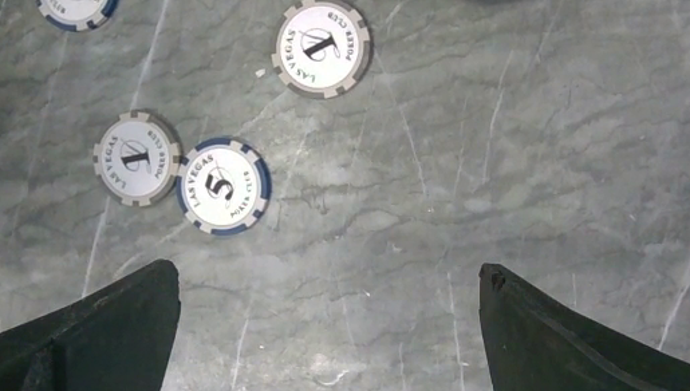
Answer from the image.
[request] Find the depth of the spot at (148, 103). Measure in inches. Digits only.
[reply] 9.7
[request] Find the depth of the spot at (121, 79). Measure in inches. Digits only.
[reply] 9.8
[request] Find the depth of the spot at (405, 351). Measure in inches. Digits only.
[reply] 9.1
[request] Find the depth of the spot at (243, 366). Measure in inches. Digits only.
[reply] 9.7
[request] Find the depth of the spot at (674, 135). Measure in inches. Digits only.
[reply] 8.2
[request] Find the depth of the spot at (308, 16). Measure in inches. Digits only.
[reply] 9.0
